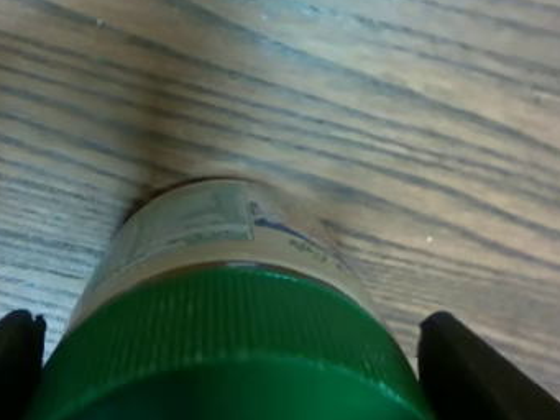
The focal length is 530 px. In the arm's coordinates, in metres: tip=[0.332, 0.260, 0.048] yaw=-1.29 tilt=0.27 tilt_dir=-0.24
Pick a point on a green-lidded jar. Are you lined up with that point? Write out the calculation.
Green-lidded jar: at (227, 351)
Spot straight below the gripper: (224, 242)
Error right in the image ≈ -0.007 m
Error up in the image ≈ 0.017 m (measured in the arm's xy plane; from this camera angle, the point appears below the landing spot)
Image right, in the arm's axes = (cos(yaw), sin(yaw)) = (cos(-1.29), sin(-1.29)) = (0.277, -0.961)
Image up, in the arm's axes = (-sin(yaw), cos(yaw)) = (0.961, 0.277)
Move = error right · image right + error up · image up = -0.007 · (0.277, -0.961) + 0.017 · (0.961, 0.277) = (0.014, 0.011) m
New position = tip + move = (0.332, 0.260) + (0.014, 0.011) = (0.346, 0.271) m
Distance to move = √(0.014² + 0.011²) = 0.018 m
Lined up (within 0.02 m)? 0.018 < 0.02, so yes
